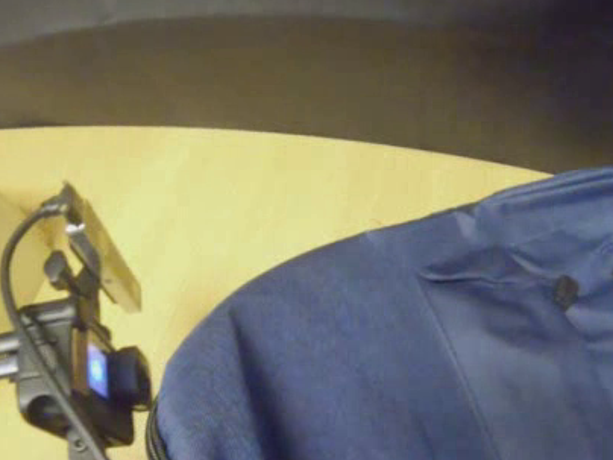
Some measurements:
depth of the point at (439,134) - 460 millimeters
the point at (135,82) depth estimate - 505 millimeters
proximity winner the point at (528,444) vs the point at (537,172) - the point at (528,444)
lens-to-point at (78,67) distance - 494 millimeters
